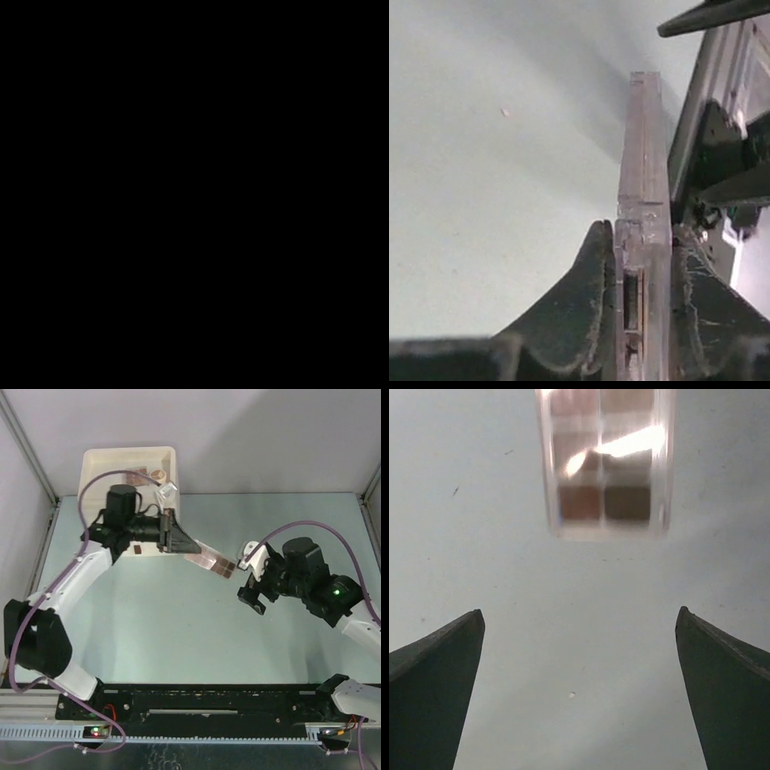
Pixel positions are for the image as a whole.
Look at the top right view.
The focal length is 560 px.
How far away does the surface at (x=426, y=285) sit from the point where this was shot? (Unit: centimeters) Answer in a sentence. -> The distance between the lens and the surface at (x=426, y=285) is 40.2 centimeters.
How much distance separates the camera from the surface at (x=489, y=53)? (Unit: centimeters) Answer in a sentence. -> Seen from the camera, the surface at (x=489, y=53) lies at a depth of 48.0 centimeters.
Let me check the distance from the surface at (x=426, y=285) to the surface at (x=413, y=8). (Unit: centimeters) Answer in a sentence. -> Going straight from the surface at (x=426, y=285) to the surface at (x=413, y=8) covers 20.8 centimeters.
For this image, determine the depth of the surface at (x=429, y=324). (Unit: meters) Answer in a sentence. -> In this image, the depth of the surface at (x=429, y=324) is roughly 0.398 meters.
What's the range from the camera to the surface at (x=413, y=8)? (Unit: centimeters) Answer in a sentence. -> The z-distance from the camera to the surface at (x=413, y=8) is 44.0 centimeters.
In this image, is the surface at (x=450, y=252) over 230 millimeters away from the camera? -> yes
